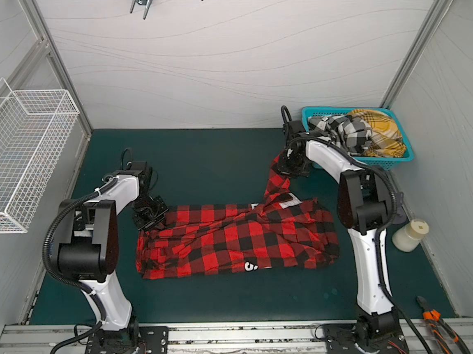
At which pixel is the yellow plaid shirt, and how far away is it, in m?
(386, 140), 1.069 m
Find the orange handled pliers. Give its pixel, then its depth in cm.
(428, 313), 78.3 cm
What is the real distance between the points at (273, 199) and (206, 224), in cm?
23.5
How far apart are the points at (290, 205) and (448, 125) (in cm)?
51.7
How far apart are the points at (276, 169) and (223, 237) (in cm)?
27.6
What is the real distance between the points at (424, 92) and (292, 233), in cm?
63.4
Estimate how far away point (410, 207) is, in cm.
106.8
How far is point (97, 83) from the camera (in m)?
1.10
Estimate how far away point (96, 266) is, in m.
0.49
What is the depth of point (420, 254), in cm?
91.6
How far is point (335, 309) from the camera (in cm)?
82.1
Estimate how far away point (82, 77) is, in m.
1.08
